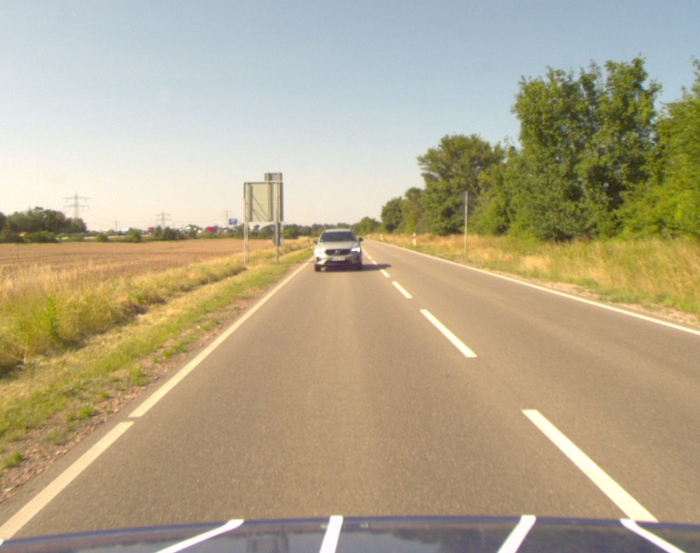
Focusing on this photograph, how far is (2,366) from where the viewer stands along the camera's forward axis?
7.71 meters

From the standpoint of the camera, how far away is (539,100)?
21920mm

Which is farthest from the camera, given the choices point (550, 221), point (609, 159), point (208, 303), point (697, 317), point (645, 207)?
point (550, 221)

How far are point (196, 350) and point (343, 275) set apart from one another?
42.0 ft

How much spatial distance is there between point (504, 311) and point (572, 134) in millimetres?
14553

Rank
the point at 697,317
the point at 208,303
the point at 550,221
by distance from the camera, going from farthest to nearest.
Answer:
1. the point at 550,221
2. the point at 208,303
3. the point at 697,317

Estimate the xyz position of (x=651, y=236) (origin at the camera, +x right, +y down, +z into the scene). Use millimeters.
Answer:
(9371, -1292, 17860)

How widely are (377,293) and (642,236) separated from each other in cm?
998

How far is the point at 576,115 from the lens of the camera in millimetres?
23556

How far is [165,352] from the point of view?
8.45 metres

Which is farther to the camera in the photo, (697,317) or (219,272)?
(219,272)

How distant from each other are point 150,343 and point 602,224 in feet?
56.7

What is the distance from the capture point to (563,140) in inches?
843

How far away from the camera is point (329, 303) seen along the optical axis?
13.0 meters

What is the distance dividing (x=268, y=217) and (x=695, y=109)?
19.5m

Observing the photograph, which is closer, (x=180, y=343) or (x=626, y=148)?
(x=180, y=343)

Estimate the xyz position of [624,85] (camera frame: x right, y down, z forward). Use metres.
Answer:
(10.32, -7.22, 21.11)

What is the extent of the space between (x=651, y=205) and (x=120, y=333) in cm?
1671

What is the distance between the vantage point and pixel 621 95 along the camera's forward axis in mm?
21373

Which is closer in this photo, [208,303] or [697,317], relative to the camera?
[697,317]

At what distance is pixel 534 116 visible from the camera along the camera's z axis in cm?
2197

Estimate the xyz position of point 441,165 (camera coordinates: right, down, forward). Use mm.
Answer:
(7268, -8909, 44799)

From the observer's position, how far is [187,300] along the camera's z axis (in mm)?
14752
